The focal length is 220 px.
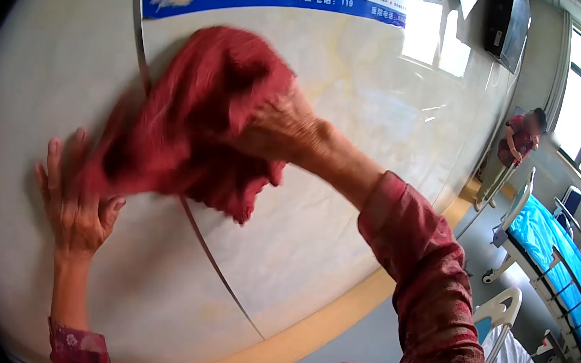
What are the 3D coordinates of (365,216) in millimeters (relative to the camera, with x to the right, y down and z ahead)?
(85, 39, 238)

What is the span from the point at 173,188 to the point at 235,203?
0.298ft

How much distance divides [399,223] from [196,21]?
28.0cm

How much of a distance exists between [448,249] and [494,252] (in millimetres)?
1872

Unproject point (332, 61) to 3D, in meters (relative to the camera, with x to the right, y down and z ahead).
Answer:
(0.051, -0.150, 0.245)

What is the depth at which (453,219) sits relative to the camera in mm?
1495

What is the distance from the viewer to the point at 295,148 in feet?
0.73

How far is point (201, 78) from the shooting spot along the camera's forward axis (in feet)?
0.50

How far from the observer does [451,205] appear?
159.8 centimetres

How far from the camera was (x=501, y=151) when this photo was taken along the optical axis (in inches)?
49.50

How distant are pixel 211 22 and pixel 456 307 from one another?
0.35m

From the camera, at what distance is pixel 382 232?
0.23 metres

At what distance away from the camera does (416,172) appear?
5.204 ft

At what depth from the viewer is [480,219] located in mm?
1437

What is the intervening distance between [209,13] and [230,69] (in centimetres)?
6.3

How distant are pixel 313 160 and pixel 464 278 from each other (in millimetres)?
215

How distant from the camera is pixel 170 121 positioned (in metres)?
0.15

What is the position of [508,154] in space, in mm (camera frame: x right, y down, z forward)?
(1919, -258, 1230)
